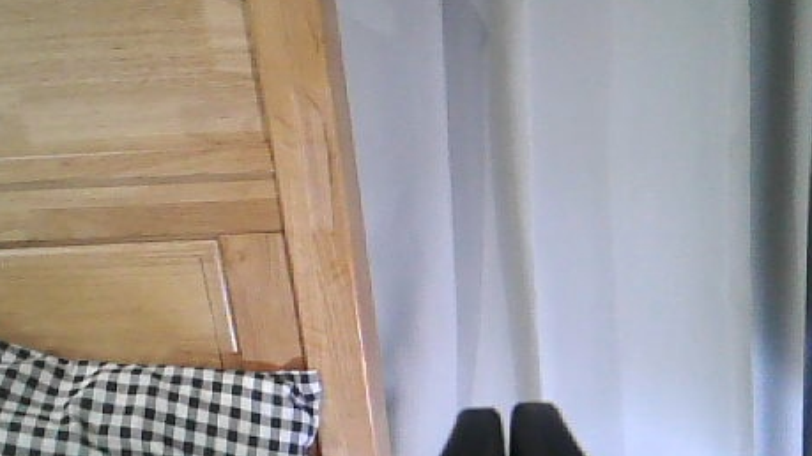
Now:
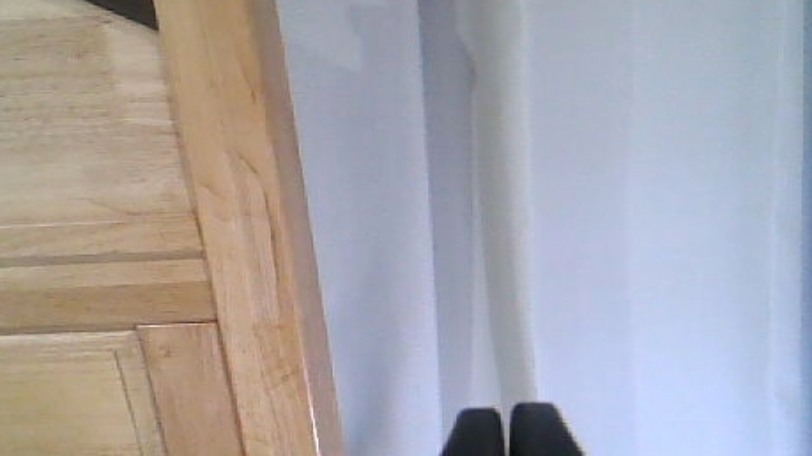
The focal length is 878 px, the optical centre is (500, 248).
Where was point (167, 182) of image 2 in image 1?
[246, 118]
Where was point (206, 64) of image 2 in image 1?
[281, 22]
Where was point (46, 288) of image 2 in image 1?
[147, 204]
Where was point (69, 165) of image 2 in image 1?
[170, 104]
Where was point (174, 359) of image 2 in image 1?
[247, 263]
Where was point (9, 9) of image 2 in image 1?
out of view
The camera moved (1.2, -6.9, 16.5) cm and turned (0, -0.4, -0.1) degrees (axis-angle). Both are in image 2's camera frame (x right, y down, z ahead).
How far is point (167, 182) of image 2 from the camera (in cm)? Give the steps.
In image 1: (246, 118)
Lens distortion: small
Corrected for the turn = (246, 118) rotated by (0, 0.4, 0.1) degrees = (253, 118)
Parallax in x = 253 − 167 = 86 px
Pixels from centre = 253 − 500 = -247 px
Depth = (focal length × move right − pixels from centre × move ahead) / parallax = (878 × 1.2 − (-247) × 16.5) / 86 = (1053.6 − (-4075.5)) / 86 = 5129.1 / 86 = 59.6 cm
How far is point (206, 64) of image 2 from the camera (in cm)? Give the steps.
In image 1: (281, 22)
Lens distortion: small
Corrected for the turn = (281, 22) rotated by (0, 0.4, 0.1) degrees = (288, 22)
Parallax in x = 288 − 206 = 82 px
Pixels from centre = 288 − 500 = -212 px
Depth = (focal length × move right − pixels from centre × move ahead) / parallax = (878 × 1.2 − (-212) × 16.5) / 82 = (1053.6 − (-3498)) / 82 = 4551.6 / 82 = 55.5 cm
